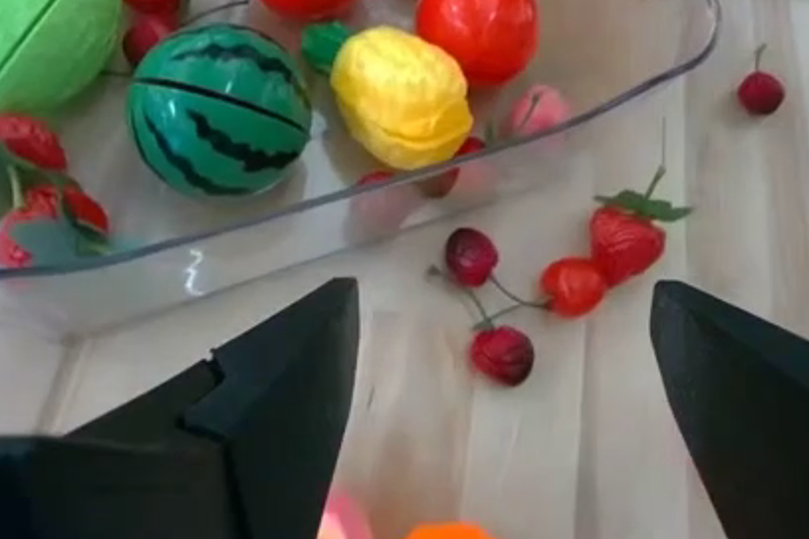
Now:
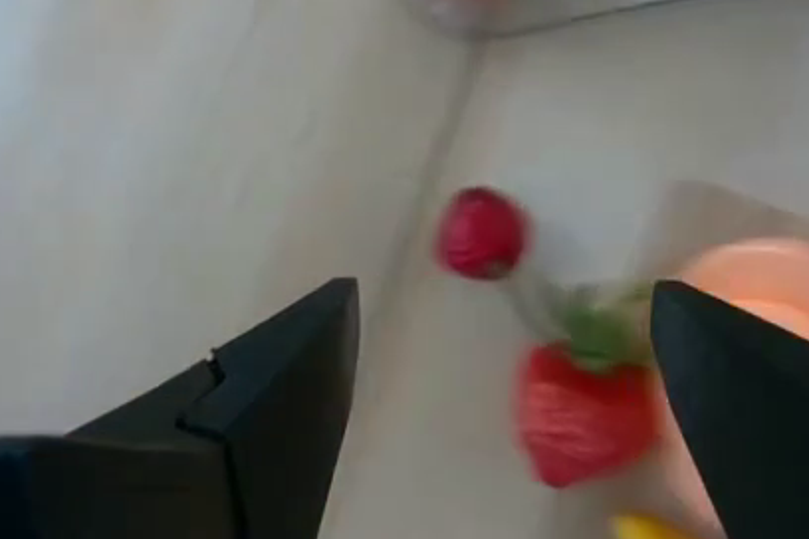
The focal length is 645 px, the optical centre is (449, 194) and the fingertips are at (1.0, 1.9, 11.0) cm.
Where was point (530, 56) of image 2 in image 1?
[118, 347]
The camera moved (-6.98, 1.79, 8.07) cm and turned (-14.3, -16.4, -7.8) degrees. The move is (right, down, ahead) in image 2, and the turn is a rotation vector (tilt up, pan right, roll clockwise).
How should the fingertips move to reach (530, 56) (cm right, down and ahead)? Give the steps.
In image 1: (118, 347)
Lens distortion: small
Corrected for the turn = (118, 347) rotated by (14.3, 16.4, 7.8) degrees = (325, 147)
Parallax in x = 325 - 530 = -205 px
Pixels from centre = 325 - 449 = -124 px
Depth = (focal length * move right - pixels from centre * move ahead) / parallax = (645 * (-6.98) - (-124) * 8.07) / (-205) = (-4502.1 - (-1000.68)) / (-205) = -3501.42 / (-205) = 17.1 cm
Right of the camera = (x - centre x) * depth / focal length = (530 - 449) * 17.1 / 645 = 2.1 cm
Down from the camera = (y - centre y) * depth / focal length = (56 - 194) * 17.1 / 645 = -3.7 cm
Offset = (right, down, depth) - fingertips = (2.1, -3.7, 17.1) - (1.0, 1.9, 11.0) = (1.1, -5.6, 6.1) cm
Would the fingertips close on that exact spot? no
